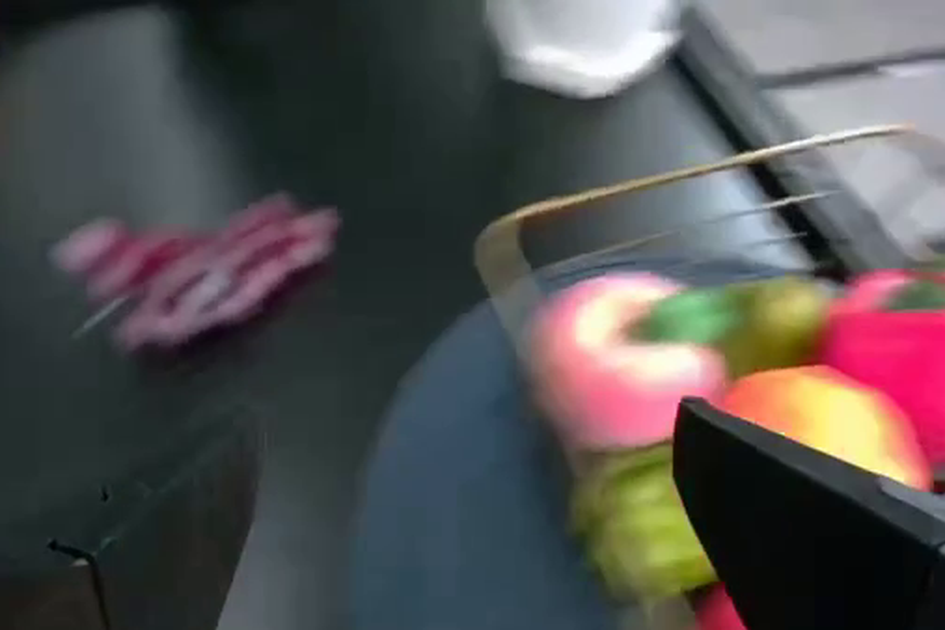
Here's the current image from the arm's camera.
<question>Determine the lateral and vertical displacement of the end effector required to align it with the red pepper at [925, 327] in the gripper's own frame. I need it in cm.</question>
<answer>It's 18cm to the right and 2cm down.</answer>
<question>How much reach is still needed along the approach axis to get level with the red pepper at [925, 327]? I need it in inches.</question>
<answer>Roughly 4in ahead of the tips.</answer>
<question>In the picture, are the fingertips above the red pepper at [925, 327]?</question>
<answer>No.</answer>
